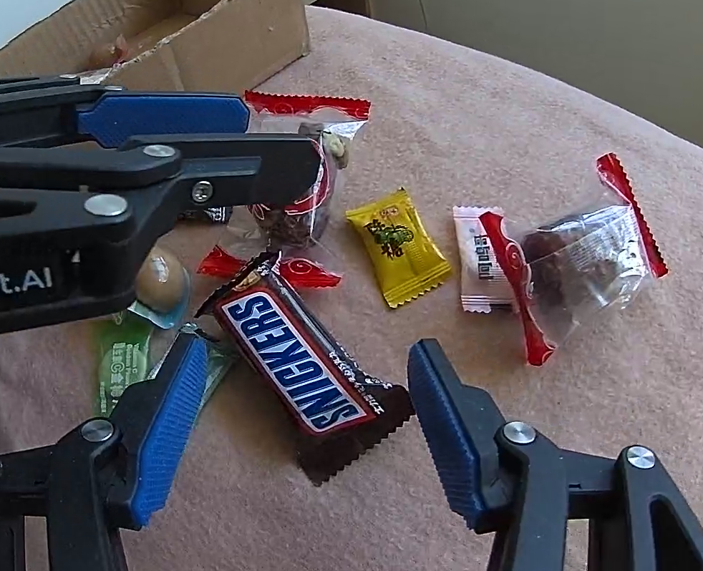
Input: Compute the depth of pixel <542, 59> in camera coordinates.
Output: 57.0 centimeters.
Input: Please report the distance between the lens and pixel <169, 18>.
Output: I'd estimate 30.1 centimeters.
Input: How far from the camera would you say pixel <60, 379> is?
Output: About 15.0 centimeters from the camera.
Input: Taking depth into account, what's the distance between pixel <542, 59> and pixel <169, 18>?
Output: I get 54.1 centimeters.
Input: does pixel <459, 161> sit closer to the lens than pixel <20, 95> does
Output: Nope
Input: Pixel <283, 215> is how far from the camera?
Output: Pixel <283, 215> sits about 15.7 centimeters away.
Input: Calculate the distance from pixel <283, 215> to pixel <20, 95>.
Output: Roughly 10.0 centimeters.
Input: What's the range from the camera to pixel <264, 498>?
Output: Estimated at 13.0 centimeters.
